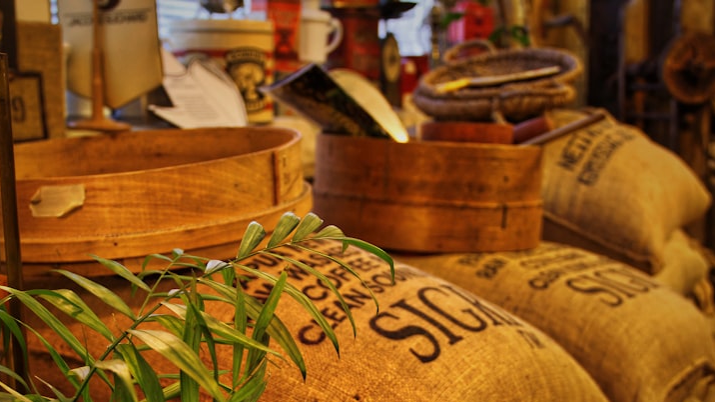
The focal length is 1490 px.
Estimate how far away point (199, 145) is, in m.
2.13
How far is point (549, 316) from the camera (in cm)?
238.4
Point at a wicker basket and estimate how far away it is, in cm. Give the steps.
Position in the image: (500, 94)
Edges: (412, 98), (580, 72)
Size in pixels = sqrt((580 - 412)^2 + (98 - 72)^2) = 170 px
True size ≈ 31.5 cm
Depth = focal length * true size / size in pixels = 1490 * 31.5 / 170 = 276.1 cm
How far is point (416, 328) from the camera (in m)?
1.95
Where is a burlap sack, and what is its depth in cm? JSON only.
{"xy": [416, 393], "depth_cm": 185.8}
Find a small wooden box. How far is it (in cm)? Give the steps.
Position in the image: (429, 194)
Edges: (316, 182), (541, 206)
Size in pixels = sqrt((541 - 316)^2 + (206 - 182)^2) = 226 px
True size ≈ 36.9 cm
Depth = focal length * true size / size in pixels = 1490 * 36.9 / 226 = 243.3 cm
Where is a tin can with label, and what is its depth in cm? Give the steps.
Position in the image: (232, 56)
Edges: (170, 21), (273, 100)
Size in pixels = sqrt((273 - 170)^2 + (100 - 21)^2) = 130 px
True size ≈ 23.1 cm
Depth = focal length * true size / size in pixels = 1490 * 23.1 / 130 = 264.8 cm
